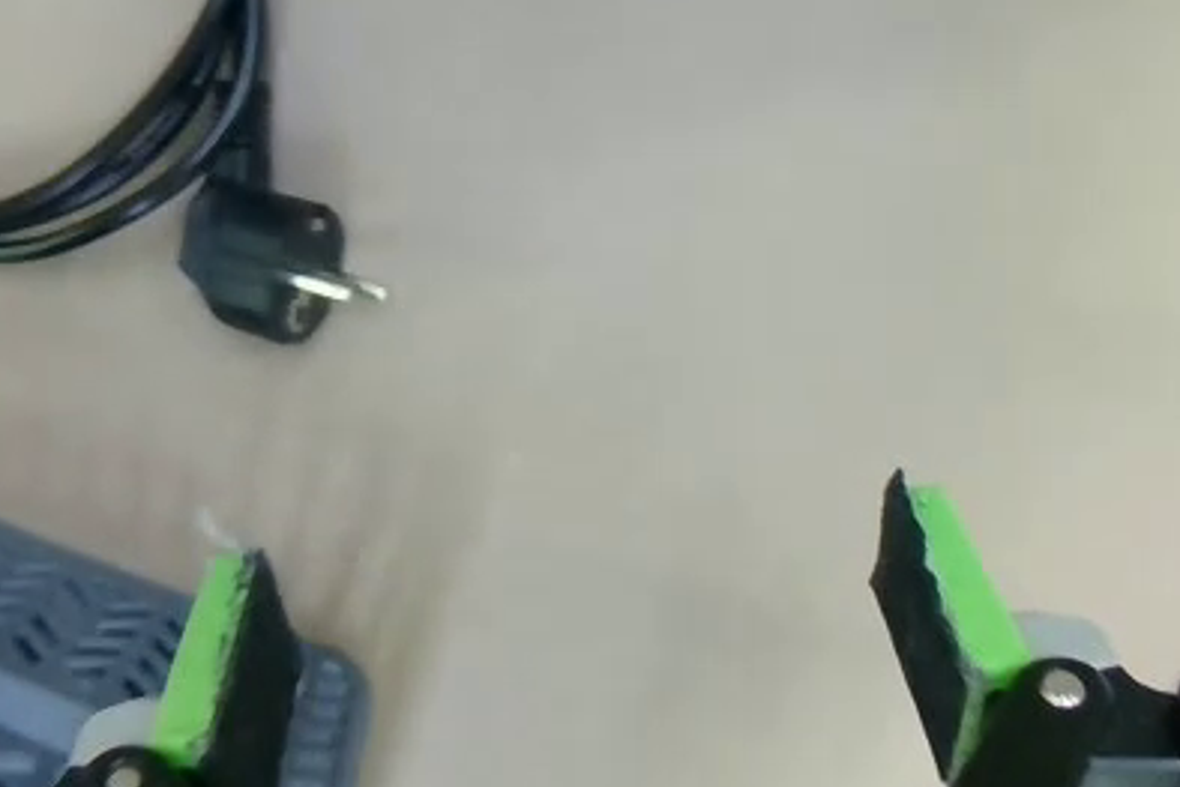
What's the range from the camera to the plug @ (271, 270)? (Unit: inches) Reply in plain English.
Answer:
The range from the camera to the plug @ (271, 270) is 10.2 in.
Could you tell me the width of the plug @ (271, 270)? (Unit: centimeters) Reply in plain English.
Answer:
Measured across, the plug @ (271, 270) comes to 3.9 cm.
